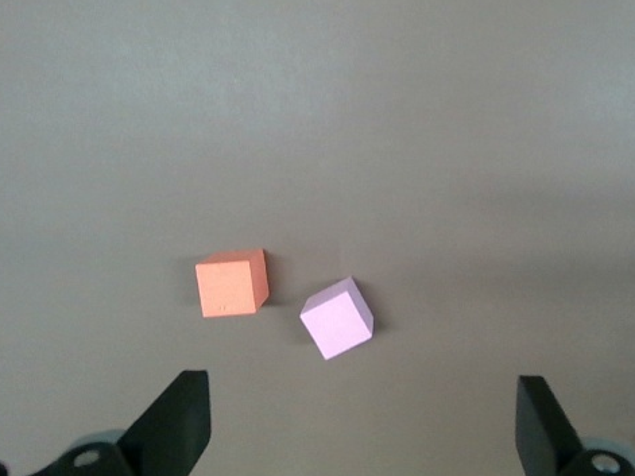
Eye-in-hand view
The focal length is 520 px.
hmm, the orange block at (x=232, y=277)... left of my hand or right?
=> Left
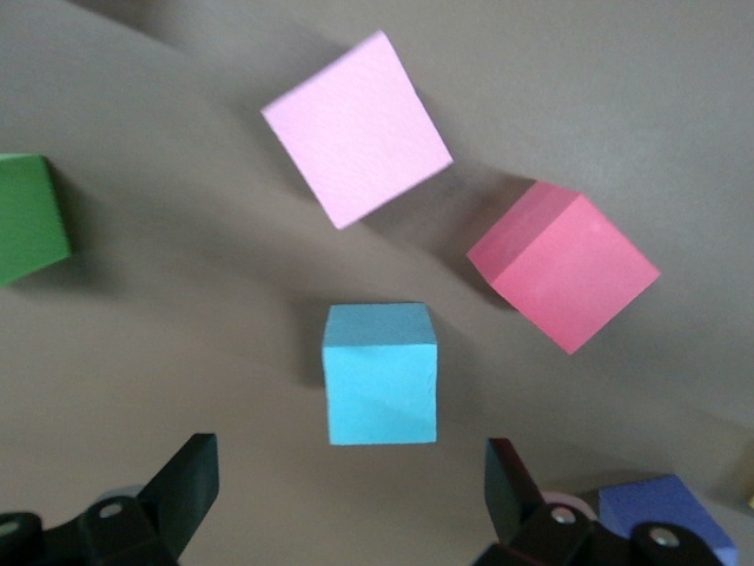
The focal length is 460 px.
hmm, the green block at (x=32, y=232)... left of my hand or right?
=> Left
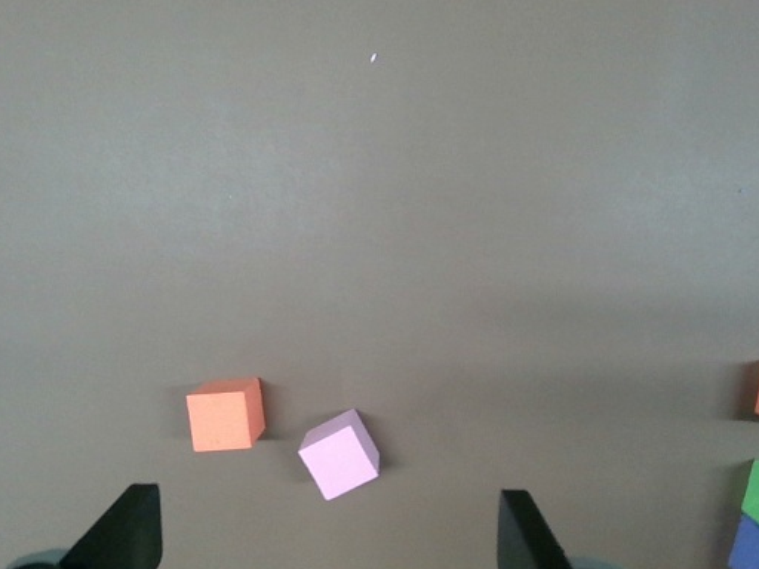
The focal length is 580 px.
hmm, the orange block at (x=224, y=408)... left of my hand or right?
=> Left
